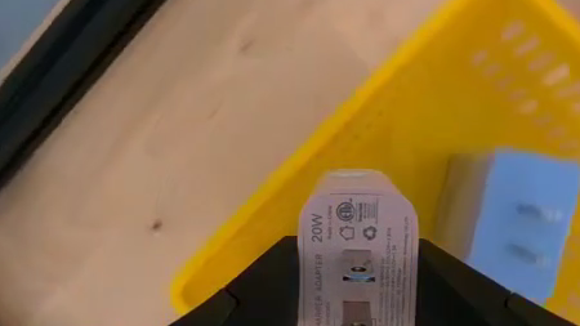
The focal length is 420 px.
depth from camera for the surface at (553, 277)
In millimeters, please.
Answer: Around 123 millimeters
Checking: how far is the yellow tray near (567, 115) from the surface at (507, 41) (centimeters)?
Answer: Around 3.7 centimeters
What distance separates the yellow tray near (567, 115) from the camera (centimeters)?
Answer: Around 15.3 centimeters
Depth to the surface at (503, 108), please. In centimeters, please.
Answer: Around 17.0 centimeters
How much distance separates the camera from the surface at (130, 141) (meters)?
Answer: Around 0.199 meters
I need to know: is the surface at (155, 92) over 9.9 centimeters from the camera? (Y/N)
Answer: Y
